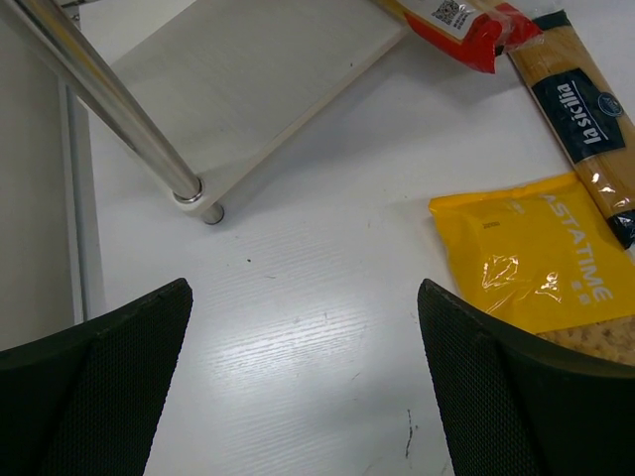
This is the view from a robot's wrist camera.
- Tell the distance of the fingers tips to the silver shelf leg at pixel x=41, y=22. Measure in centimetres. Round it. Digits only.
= 17
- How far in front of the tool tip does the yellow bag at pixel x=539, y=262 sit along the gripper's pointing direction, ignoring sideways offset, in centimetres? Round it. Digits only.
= 12
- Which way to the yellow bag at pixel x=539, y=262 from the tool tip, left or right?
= right
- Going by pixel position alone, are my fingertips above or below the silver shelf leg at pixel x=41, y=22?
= below
